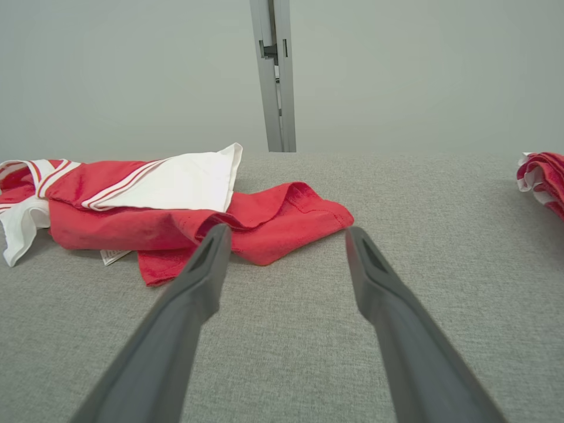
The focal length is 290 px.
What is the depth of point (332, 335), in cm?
18.9
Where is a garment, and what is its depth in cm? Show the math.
Position in the image: (134, 195)
Endpoints: (4, 229), (337, 203)
Span in the image = √((337 - 4)² + (229 - 203)²) = 334 px
Real span ≈ 33.4 cm
Distance from the camera = focal length · real span / span in the image = 290 · 33.4 / 334 = 29.0 cm
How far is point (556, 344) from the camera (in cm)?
17.0
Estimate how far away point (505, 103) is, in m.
0.615
